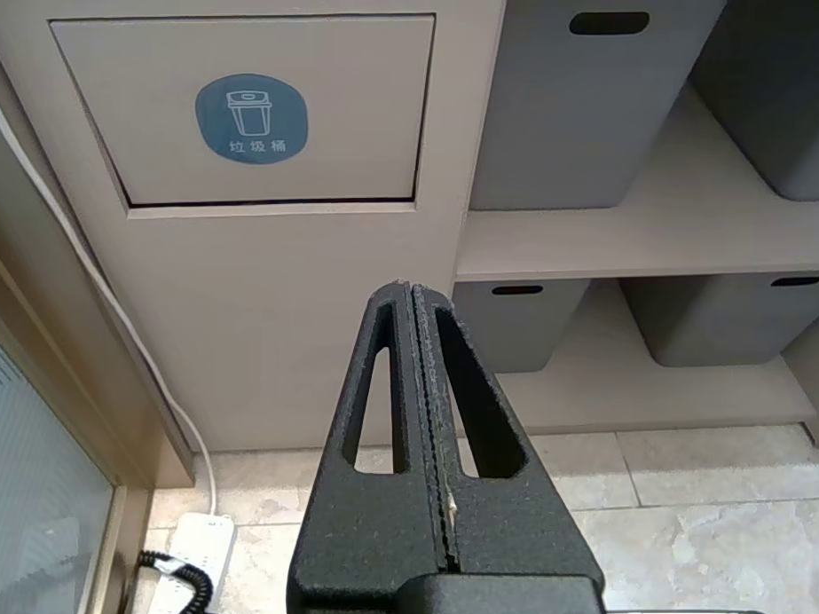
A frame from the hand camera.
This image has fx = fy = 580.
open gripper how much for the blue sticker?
3.9 inches.
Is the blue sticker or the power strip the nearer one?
The blue sticker.
